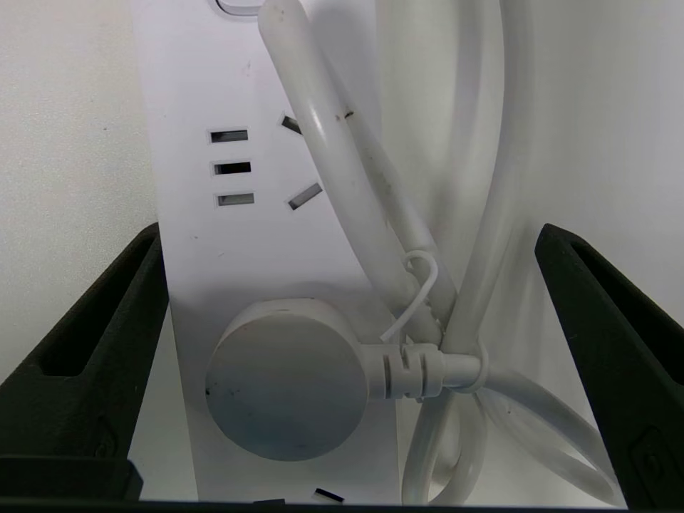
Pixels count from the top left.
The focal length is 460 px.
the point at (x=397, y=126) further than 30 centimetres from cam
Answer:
No.
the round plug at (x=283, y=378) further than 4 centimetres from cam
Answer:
Yes.
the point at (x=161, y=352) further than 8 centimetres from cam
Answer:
Yes.
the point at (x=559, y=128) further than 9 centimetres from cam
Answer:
Yes.
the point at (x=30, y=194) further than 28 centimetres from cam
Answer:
No.
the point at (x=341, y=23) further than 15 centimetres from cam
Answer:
No.
